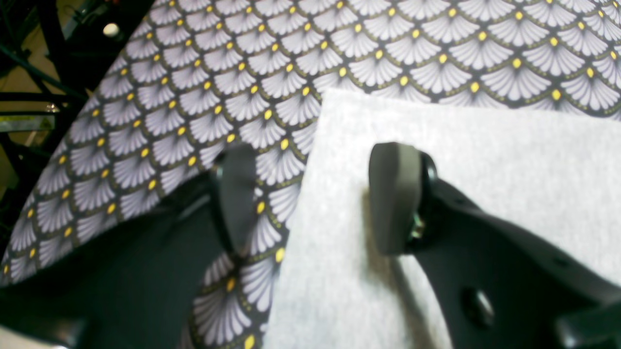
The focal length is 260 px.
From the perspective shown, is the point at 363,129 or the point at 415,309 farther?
the point at 363,129

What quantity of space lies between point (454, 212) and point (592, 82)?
13.6cm

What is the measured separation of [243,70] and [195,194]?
5.57 inches

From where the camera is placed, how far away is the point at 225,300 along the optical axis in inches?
5.12

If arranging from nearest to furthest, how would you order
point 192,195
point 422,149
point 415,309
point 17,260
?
point 192,195 < point 415,309 < point 422,149 < point 17,260

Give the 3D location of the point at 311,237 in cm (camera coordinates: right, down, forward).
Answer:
(-0.2, 3.1, 13.4)

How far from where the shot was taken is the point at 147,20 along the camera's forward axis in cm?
23.7

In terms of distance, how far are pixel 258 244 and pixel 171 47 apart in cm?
18.8

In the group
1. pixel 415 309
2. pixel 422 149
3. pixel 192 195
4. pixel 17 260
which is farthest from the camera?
pixel 17 260

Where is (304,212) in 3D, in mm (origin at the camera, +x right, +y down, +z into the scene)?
(-5, 19, 140)

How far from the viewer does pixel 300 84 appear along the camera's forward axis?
176 millimetres

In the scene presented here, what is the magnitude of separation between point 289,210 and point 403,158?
7.5 cm

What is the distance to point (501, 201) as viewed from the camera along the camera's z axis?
12.2cm

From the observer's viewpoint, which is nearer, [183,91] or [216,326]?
[216,326]

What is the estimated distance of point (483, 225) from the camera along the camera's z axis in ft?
0.212

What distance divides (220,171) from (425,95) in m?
0.125

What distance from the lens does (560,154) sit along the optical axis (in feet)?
0.408

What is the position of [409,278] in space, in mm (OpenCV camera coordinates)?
(42, 46, 118)

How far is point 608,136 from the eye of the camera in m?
0.123

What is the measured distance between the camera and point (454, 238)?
0.245 ft

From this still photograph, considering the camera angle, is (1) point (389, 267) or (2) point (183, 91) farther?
(2) point (183, 91)

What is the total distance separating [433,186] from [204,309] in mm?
122

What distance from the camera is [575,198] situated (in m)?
0.116
